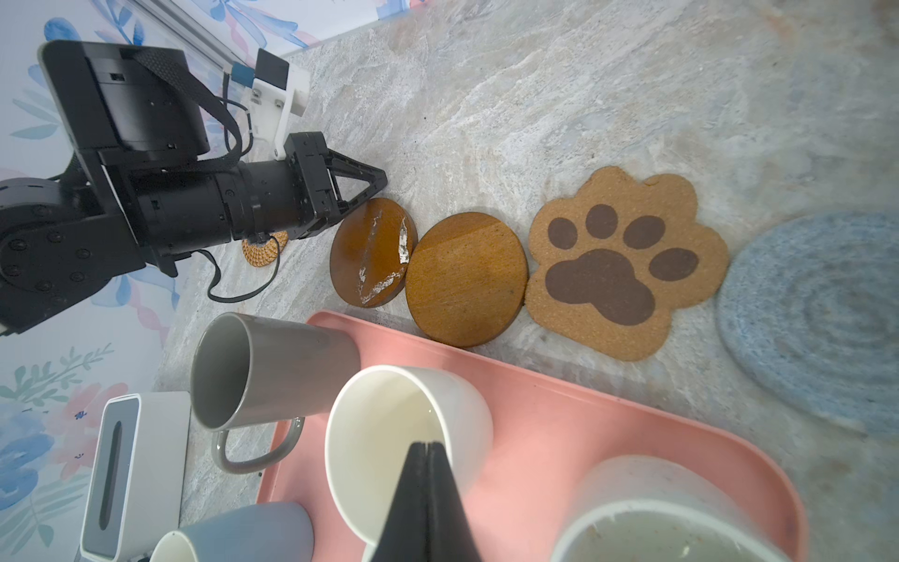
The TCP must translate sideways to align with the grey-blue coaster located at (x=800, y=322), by 200 millimetres right.
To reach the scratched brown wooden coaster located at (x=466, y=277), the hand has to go right.
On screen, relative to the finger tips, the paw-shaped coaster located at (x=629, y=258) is higher.
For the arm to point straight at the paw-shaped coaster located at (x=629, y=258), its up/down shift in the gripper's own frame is 5 millimetres up.
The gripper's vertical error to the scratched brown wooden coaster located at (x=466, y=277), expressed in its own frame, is 30 millimetres down.
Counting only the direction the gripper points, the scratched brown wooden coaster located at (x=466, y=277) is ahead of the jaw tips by 176 millimetres.
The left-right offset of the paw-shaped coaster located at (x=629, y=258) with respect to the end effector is 139 millimetres right.
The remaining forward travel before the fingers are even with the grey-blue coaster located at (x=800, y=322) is 75 millimetres.
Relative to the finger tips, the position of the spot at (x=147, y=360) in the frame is higher.
